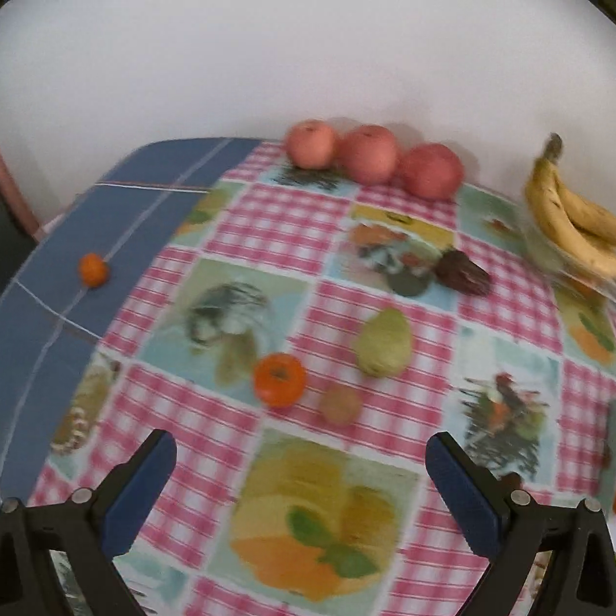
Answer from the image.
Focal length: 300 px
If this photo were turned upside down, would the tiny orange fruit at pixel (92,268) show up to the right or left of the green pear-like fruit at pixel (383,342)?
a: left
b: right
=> b: right
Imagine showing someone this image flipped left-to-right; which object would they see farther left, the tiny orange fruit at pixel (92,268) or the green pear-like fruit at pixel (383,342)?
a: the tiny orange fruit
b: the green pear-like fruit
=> b: the green pear-like fruit
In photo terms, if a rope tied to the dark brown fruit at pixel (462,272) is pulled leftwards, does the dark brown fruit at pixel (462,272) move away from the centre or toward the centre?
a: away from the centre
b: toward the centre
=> b: toward the centre
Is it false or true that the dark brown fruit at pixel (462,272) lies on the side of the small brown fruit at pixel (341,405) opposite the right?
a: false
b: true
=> a: false
